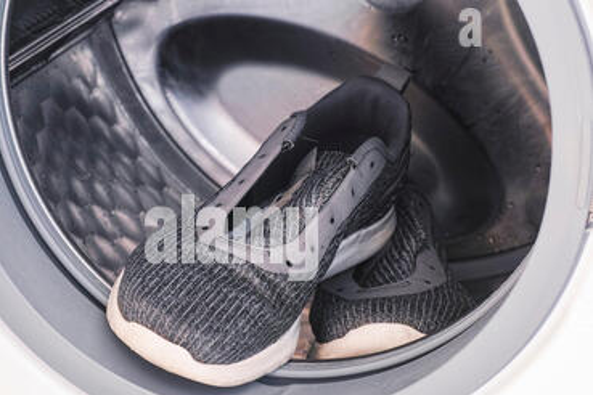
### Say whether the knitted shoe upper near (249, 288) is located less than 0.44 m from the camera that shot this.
no

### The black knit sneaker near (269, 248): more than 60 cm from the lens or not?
yes

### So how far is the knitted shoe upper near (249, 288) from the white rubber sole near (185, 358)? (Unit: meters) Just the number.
0.059

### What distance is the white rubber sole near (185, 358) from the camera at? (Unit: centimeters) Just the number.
74.1

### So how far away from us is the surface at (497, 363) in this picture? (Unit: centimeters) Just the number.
64.1

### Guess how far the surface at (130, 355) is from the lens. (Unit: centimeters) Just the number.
77.1

